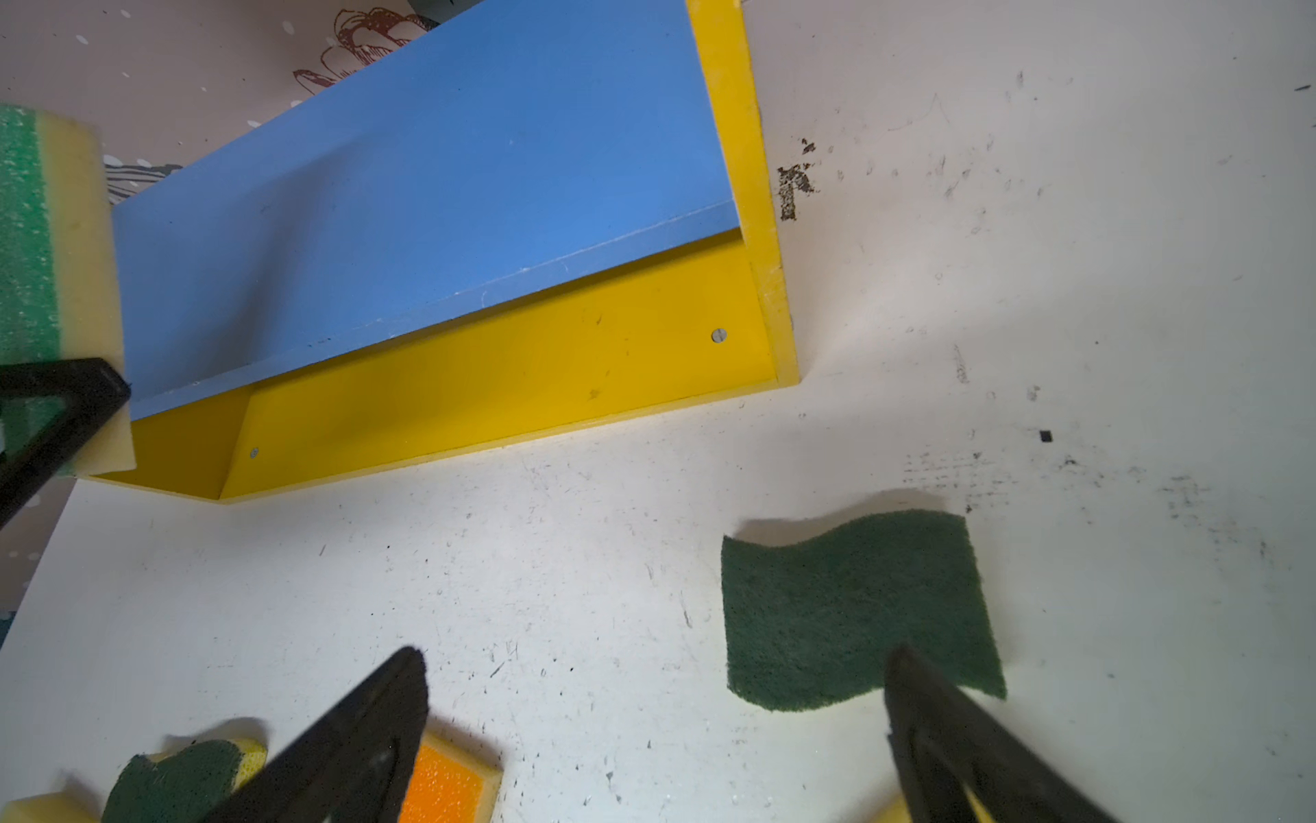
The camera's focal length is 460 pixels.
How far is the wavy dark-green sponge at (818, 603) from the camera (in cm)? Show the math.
True size ≈ 10.9 cm
Opposite edges: (723, 610), (982, 593)
Apparent size = √((982 - 723)² + (610 - 593)²) = 260 px
Depth = focal length · true size / apparent size = 460 · 10.9 / 260 = 19.3 cm
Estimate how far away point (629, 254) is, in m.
0.17
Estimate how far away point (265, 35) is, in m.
0.47
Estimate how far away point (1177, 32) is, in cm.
26.7
